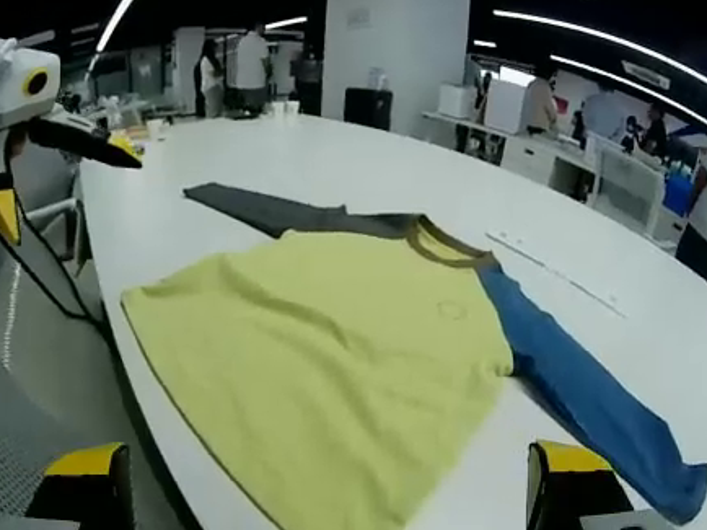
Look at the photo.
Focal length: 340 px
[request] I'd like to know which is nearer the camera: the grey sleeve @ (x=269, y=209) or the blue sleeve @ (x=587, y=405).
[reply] The blue sleeve.
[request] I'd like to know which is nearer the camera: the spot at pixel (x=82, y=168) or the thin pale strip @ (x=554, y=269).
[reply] The thin pale strip @ (x=554, y=269).
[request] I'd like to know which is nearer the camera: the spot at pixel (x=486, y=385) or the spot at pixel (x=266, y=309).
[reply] The spot at pixel (x=486, y=385).
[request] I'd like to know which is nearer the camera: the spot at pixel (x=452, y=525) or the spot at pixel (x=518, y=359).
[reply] The spot at pixel (x=452, y=525).
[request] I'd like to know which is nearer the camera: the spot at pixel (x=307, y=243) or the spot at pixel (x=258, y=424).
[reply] The spot at pixel (x=258, y=424).
